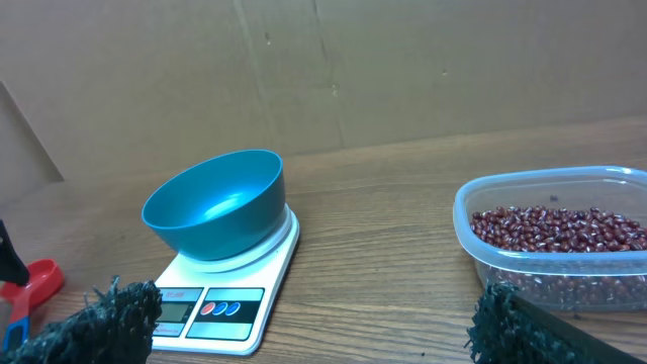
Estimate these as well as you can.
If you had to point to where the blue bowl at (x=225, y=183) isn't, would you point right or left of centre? right
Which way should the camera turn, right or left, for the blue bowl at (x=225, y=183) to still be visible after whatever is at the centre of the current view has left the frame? left
